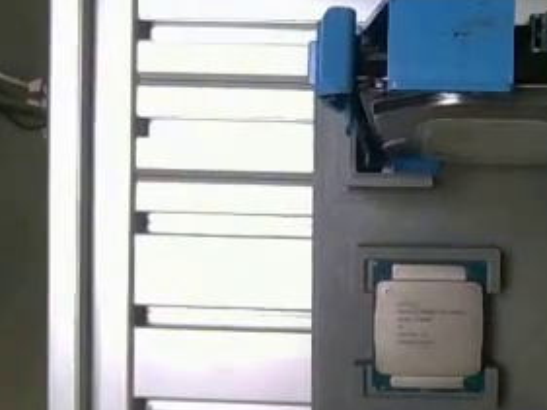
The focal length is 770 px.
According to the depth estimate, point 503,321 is 0.300 m from the camera.
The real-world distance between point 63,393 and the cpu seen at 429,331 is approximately 0.159 m.
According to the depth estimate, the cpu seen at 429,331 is 0.293 m from the camera.
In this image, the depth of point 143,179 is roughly 0.335 m.
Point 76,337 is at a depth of 0.337 m.
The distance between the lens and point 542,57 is 0.156 m.
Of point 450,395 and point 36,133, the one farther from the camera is point 36,133.
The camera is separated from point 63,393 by 0.338 m.
